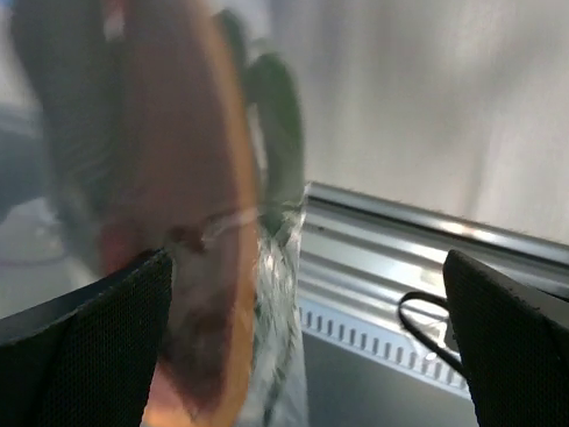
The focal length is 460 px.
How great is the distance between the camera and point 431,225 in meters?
0.349

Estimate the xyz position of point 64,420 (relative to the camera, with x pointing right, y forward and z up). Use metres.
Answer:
(-0.041, 0.087, -0.038)

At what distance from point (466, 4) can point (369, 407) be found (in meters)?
0.367

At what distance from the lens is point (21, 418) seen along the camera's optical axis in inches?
2.96

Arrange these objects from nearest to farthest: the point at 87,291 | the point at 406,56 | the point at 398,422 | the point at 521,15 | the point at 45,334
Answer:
1. the point at 45,334
2. the point at 87,291
3. the point at 521,15
4. the point at 406,56
5. the point at 398,422

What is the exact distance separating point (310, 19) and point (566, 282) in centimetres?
26.1

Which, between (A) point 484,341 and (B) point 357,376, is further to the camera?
(B) point 357,376

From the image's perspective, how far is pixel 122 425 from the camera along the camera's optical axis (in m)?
0.113

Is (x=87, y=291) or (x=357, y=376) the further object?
(x=357, y=376)

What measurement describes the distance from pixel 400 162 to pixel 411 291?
110 millimetres

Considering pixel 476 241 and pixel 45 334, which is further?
pixel 476 241

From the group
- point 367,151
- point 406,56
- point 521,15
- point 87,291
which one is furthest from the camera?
point 367,151

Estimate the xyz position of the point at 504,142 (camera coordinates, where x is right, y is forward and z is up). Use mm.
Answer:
(148, 299, 48)

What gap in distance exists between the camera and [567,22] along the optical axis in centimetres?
25.6

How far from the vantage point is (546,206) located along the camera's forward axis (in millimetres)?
300

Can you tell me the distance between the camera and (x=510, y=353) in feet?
0.323

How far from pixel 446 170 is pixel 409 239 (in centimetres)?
6.5

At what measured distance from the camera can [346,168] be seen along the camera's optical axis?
1.215ft

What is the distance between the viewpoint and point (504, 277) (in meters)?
0.115

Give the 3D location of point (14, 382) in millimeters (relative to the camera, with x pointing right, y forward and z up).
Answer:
(-42, 73, -26)

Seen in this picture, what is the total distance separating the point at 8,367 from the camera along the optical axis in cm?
7.2

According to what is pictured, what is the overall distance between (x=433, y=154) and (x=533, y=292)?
0.788ft

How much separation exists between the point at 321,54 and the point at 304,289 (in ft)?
0.705
